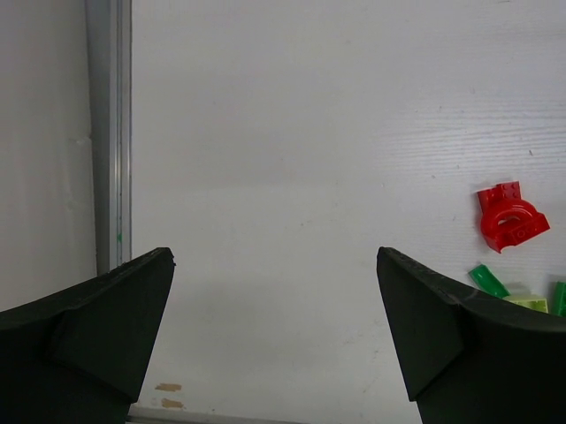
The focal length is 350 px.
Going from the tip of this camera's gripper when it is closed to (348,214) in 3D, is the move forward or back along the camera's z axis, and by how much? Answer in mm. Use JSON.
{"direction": "forward", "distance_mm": 203}

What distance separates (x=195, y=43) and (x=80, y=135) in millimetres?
200

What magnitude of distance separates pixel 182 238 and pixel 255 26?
24.4 centimetres

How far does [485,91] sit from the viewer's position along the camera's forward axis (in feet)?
1.086

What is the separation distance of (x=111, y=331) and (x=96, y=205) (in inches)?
16.44

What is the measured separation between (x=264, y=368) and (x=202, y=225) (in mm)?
167

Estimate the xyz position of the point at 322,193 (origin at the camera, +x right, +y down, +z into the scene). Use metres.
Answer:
(0.038, -0.025, 0.358)

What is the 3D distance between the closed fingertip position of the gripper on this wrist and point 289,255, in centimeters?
21.5

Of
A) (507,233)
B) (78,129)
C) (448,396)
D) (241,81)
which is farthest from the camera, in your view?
(78,129)

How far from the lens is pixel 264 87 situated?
0.369 m

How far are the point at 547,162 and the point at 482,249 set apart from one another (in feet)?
0.331

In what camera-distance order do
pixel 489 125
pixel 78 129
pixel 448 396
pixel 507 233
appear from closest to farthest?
pixel 448 396 < pixel 507 233 < pixel 489 125 < pixel 78 129

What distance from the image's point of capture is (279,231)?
365 millimetres

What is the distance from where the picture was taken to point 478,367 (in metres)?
0.072

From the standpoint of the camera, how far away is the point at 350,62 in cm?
35.4

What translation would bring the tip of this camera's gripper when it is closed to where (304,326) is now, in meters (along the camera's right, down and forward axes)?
(0.026, 0.098, 0.210)

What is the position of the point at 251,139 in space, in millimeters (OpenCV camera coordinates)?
(-36, -84, 371)

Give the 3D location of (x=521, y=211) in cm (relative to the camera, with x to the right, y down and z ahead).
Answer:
(21.1, -0.5, 30.6)

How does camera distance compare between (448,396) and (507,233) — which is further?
(507,233)

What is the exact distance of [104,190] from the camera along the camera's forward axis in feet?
1.502

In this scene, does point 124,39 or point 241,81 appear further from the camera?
point 124,39

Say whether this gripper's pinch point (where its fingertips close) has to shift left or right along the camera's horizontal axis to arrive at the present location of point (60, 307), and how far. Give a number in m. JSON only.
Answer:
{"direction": "left", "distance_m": 0.049}

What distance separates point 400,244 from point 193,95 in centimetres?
27.3

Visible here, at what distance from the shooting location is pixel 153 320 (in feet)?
0.431

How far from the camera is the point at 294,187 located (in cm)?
36.3

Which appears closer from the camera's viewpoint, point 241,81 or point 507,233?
point 507,233

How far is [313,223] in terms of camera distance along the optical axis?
0.359 metres
